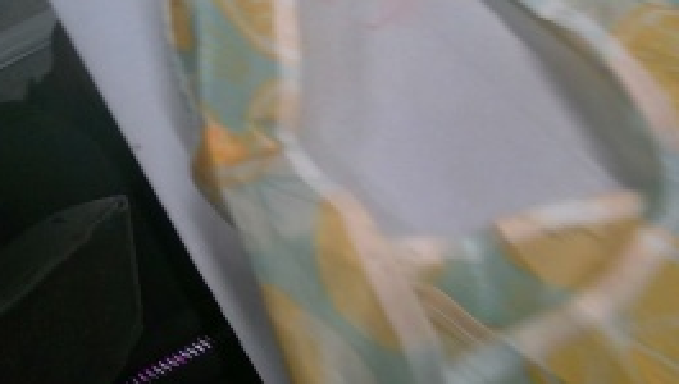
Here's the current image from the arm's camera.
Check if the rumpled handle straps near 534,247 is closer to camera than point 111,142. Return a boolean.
true
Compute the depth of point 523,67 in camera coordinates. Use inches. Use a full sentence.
Point 523,67 lies at roughly 7.1 inches from the camera.
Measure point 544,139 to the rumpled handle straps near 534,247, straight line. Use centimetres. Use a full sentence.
The estimated distance from the rumpled handle straps near 534,247 to point 544,139 is 4.5 centimetres.
